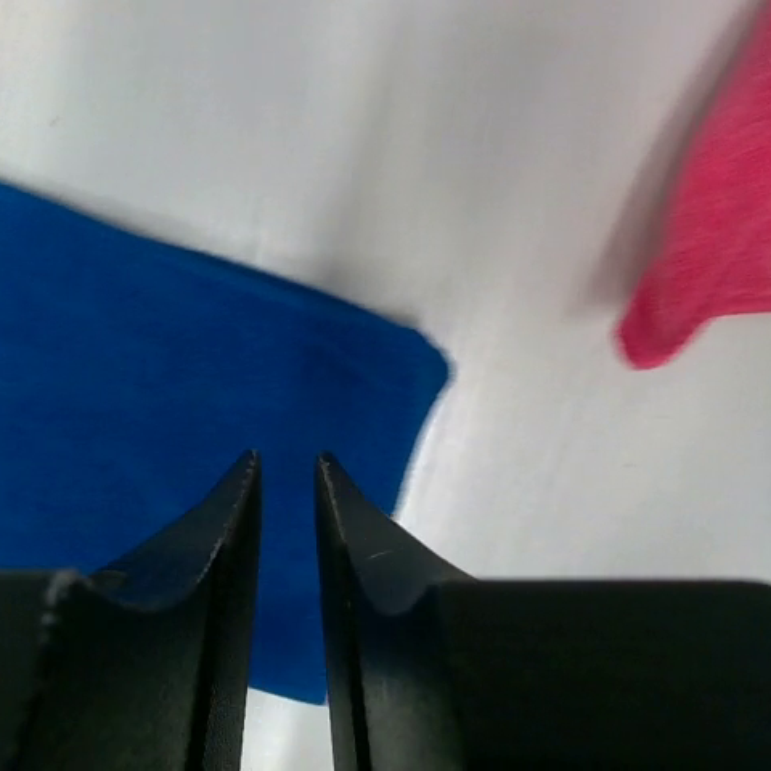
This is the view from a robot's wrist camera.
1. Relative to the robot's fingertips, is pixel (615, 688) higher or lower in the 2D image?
Lower.
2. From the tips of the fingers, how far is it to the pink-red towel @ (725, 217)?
12.5 cm.
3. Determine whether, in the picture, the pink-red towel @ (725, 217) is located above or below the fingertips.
Above.
